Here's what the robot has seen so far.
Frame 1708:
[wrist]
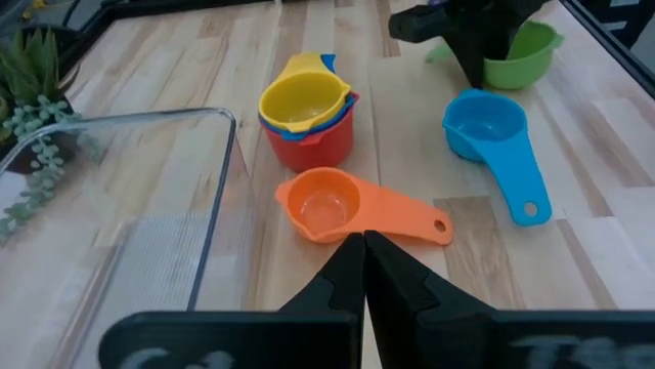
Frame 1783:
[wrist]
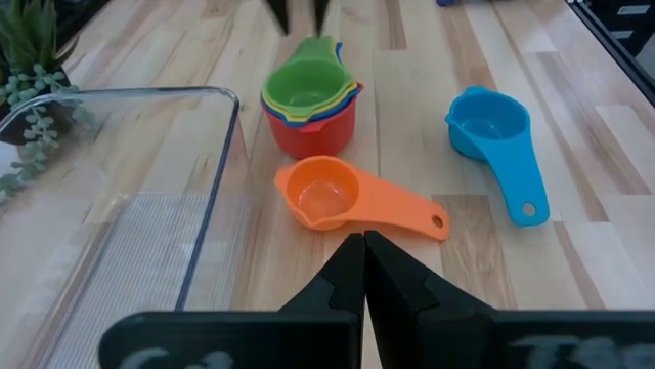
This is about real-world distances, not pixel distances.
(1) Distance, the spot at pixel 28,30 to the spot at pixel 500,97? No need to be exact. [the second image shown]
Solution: approx. 43 cm
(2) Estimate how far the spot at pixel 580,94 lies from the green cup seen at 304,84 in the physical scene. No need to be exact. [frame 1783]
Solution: approx. 29 cm
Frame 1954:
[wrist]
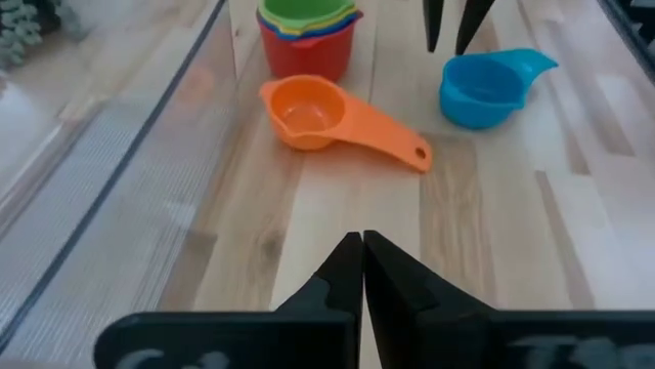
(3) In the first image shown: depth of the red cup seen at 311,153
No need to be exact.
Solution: approx. 28 cm
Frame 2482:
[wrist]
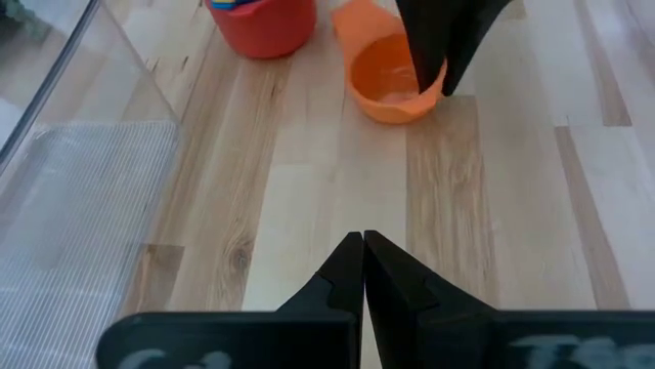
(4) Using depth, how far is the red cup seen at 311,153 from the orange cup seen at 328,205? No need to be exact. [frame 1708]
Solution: approx. 5 cm
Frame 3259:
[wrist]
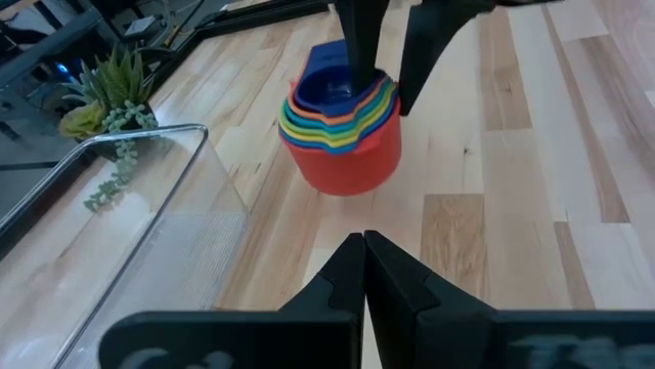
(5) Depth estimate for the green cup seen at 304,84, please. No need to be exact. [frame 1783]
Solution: approx. 30 cm
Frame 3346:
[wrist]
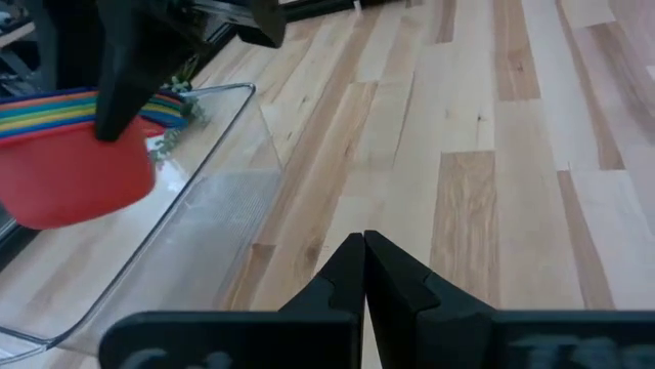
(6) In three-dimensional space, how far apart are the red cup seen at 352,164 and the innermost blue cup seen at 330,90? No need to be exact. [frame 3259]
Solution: approx. 6 cm
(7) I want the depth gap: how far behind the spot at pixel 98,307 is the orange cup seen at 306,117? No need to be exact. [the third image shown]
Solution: approx. 8 cm
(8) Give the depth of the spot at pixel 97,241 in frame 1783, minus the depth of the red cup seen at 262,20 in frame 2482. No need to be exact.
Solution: 5 cm
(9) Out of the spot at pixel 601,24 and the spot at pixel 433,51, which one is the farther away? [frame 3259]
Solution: the spot at pixel 601,24
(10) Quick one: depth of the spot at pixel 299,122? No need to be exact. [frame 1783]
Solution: approx. 26 cm
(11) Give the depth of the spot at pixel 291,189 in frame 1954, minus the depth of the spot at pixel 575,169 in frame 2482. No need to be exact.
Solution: 5 cm
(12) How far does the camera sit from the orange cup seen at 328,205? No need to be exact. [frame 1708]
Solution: approx. 28 cm
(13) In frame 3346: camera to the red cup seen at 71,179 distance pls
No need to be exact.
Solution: approx. 18 cm
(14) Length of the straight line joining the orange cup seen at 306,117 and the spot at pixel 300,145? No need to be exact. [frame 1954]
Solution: approx. 4 cm
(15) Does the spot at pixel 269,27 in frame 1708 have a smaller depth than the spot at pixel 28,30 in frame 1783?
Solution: no
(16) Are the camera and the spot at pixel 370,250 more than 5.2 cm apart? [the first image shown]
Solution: yes
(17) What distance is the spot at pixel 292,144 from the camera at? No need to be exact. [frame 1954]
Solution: approx. 24 cm
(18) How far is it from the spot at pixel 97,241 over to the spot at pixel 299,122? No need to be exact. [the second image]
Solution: approx. 19 cm
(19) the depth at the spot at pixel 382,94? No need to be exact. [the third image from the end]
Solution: approx. 22 cm
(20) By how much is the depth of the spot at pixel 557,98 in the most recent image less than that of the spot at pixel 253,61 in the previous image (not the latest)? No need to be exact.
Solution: 24 cm
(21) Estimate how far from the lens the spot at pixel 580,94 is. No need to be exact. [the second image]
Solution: approx. 34 cm
